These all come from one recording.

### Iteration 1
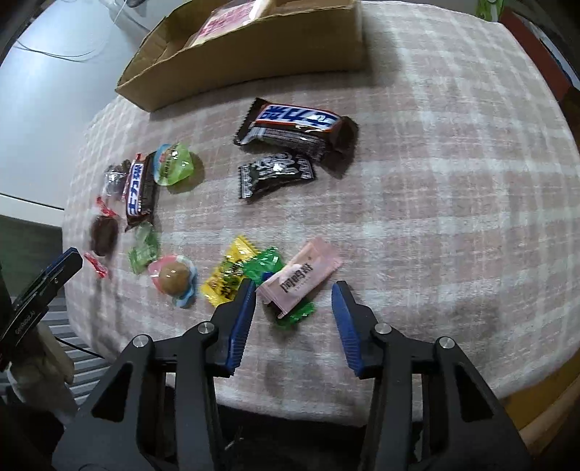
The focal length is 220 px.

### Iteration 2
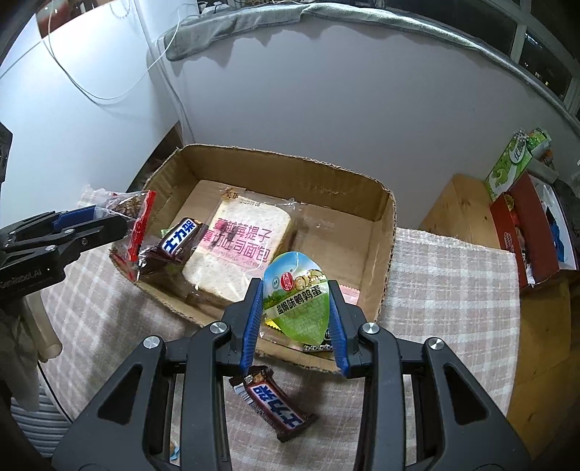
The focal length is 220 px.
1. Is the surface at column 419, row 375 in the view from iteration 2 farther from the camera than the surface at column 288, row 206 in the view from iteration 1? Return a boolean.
false
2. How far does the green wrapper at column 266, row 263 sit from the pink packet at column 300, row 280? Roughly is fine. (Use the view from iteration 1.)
2 centimeters
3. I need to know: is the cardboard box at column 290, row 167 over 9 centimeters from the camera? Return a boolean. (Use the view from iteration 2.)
true
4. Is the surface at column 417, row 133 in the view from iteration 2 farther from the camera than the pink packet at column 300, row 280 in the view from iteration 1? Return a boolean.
true
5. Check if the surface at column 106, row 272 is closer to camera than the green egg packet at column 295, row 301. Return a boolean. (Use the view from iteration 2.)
false
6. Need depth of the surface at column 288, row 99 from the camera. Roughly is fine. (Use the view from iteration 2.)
54 centimeters
